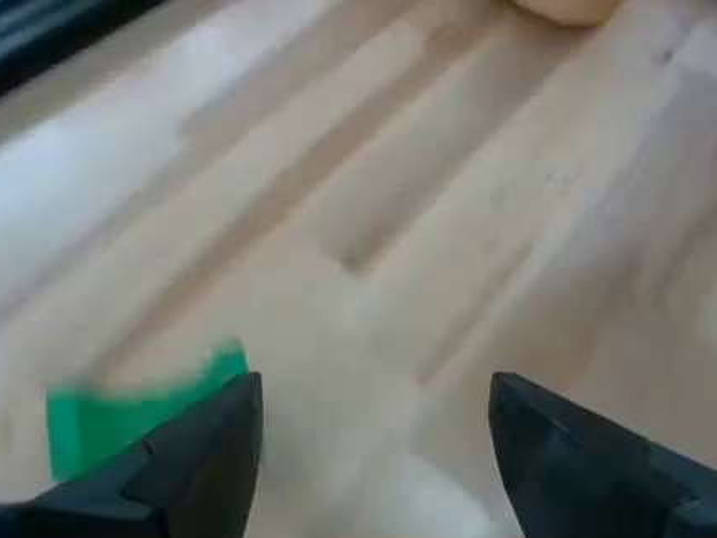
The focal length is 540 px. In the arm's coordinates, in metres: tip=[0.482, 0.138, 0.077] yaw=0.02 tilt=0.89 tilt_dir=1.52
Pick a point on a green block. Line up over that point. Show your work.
Green block: at (129, 415)
Spot straight below the gripper: (345, 488)
Error right in the picture ≈ -0.069 m
Error up in the picture ≈ 0.016 m
Picture right, in the arm's axes = (cos(yaw), sin(yaw)) = (cos(0.02), sin(0.02)) = (1.000, 0.020)
Picture up, in the arm's axes = (-sin(yaw), cos(yaw)) = (-0.020, 1.000)
Move = error right · picture right + error up · picture up = -0.069 · (1.000, 0.020) + 0.016 · (-0.020, 1.000) = (-0.069, 0.015) m
Target = tip + move = (0.482, 0.138) + (-0.069, 0.015) = (0.413, 0.153) m
Length of the move = √((-0.069)² + 0.015²) = 0.071 m
Lined up to begin with (within 0.02 m)? 0.071 ≥ 0.02, so no
